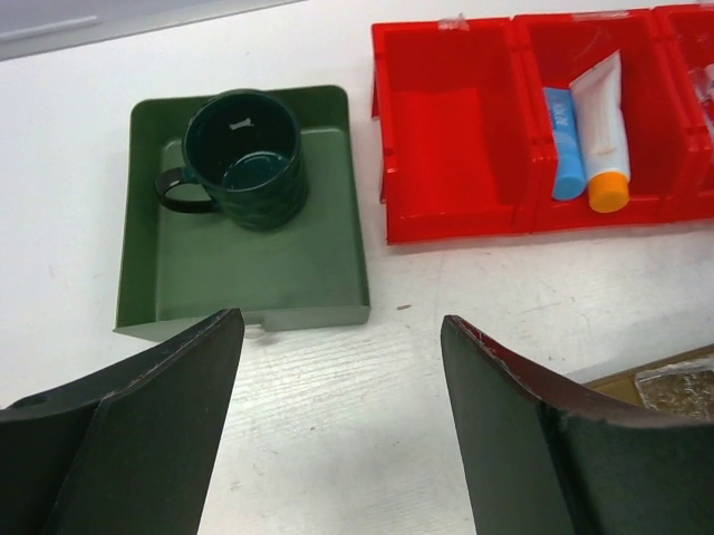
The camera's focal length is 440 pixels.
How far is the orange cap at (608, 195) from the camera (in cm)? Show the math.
True size ≈ 3.1 cm
Opposite edges: (608, 172), (608, 212)
Apparent size = 212 - 172 = 40 px
Depth = focal length × true size / apparent size = 440 × 3.1 / 40 = 34.1 cm
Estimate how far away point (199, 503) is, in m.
0.11
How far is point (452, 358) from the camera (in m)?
0.13
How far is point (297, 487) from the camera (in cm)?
33.4
